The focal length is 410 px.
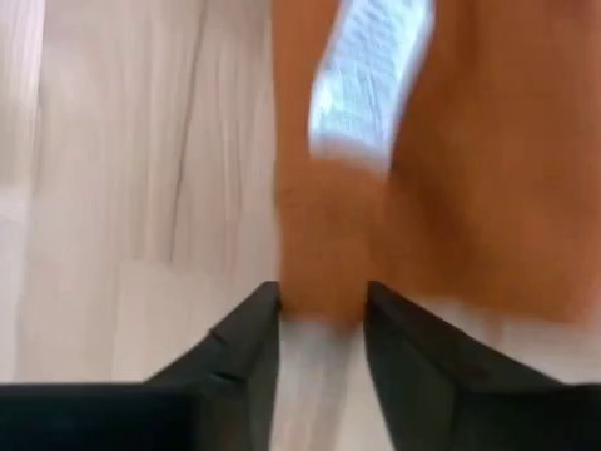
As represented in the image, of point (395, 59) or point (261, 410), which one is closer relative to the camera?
point (261, 410)

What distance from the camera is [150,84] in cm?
14.8

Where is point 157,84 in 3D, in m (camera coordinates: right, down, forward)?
(-0.053, -0.052, 0.148)

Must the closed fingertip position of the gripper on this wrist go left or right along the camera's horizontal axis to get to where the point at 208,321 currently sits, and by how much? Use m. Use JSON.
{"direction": "left", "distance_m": 0.040}

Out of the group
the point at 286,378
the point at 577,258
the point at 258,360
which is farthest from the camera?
the point at 286,378

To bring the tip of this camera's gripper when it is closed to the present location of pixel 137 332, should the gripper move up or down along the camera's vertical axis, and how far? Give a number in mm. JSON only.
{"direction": "down", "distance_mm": 22}

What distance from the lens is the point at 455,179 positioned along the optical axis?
0.123m

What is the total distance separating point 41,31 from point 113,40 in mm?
34

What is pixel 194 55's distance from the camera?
0.144m

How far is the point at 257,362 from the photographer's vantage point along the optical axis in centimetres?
6.4

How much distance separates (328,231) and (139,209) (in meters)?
0.077

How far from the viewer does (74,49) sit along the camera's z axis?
0.508ft

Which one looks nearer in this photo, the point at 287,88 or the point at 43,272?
the point at 287,88

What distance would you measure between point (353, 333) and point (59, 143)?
0.441ft

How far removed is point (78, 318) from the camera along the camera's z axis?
0.522 feet

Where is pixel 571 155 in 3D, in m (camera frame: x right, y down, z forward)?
(0.077, -0.020, 0.117)

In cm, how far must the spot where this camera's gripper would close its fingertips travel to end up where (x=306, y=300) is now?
0.9

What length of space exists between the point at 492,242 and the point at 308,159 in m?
0.059

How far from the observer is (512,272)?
120mm

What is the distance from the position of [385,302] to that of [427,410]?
0.028 meters

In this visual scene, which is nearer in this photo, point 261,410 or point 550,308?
point 261,410

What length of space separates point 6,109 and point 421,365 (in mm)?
185

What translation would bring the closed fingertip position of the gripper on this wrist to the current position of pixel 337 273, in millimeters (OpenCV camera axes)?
(4, -5, 8)

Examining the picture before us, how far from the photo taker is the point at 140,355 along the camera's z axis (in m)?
0.154

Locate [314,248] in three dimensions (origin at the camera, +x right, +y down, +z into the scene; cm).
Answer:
(0.4, 0.7, 11.8)

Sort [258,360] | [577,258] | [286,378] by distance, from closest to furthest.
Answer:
[258,360] → [577,258] → [286,378]

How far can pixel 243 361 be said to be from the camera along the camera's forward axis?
6.3cm
